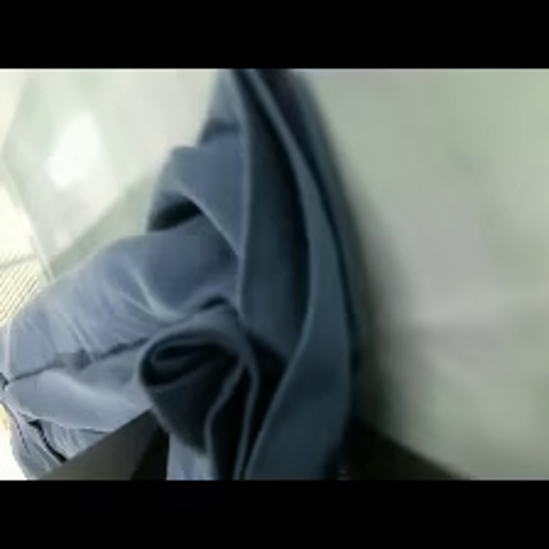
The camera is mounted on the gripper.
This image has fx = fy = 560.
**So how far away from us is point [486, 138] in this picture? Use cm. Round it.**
around 11 cm

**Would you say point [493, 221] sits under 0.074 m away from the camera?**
nope

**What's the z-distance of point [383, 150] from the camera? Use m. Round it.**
around 0.13 m

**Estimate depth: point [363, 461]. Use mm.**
around 145 mm

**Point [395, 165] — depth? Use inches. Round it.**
around 5 in

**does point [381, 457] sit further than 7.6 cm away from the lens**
yep

